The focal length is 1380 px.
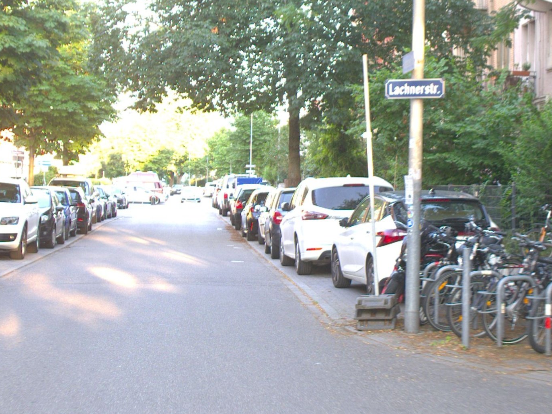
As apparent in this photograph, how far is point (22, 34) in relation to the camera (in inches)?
1181

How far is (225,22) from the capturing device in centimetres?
4120

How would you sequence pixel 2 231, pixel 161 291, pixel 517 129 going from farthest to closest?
pixel 517 129 → pixel 2 231 → pixel 161 291

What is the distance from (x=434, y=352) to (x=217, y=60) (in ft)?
87.2

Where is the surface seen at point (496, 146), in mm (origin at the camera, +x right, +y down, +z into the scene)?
(4984, -1344, 31289)

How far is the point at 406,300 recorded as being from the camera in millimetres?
15377

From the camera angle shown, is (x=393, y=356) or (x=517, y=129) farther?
(x=517, y=129)

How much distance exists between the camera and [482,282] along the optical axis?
13.8 metres

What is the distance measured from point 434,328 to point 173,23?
29.5 metres

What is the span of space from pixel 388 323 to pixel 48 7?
17.7 meters

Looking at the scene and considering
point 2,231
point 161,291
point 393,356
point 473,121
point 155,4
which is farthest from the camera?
point 155,4

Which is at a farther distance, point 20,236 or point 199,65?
point 199,65

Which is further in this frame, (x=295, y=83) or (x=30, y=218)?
(x=295, y=83)

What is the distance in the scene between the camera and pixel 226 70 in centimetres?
3864

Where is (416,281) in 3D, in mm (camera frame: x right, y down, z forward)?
(1486, 783, 14590)

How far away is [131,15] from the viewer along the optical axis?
39806 mm

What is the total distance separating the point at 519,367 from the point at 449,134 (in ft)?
68.5

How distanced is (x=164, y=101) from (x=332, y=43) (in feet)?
16.9

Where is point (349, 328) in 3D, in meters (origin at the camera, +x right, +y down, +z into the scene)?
(0.83, 1.35, 15.45)

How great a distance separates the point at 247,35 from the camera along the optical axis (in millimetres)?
44636

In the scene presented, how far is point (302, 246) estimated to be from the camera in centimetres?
2458

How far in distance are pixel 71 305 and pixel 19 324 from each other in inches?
77.0

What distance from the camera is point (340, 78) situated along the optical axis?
39.0 m
